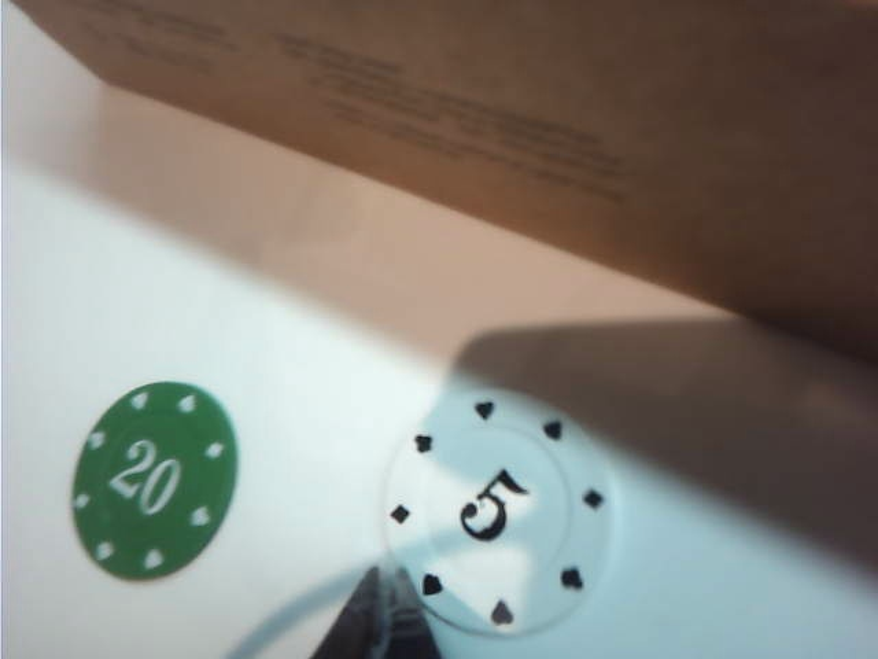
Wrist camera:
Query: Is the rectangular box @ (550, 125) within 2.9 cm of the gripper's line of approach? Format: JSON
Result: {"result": false}
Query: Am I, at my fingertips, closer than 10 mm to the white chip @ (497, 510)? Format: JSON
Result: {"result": false}
